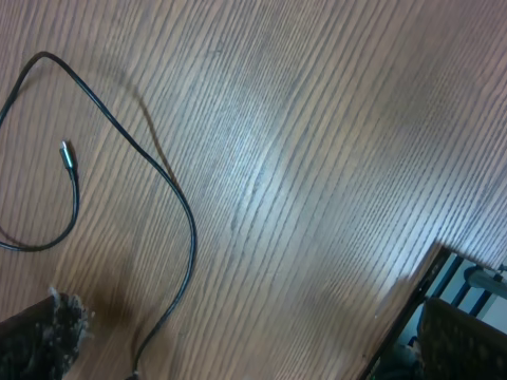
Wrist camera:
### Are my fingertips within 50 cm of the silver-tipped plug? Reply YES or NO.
YES.

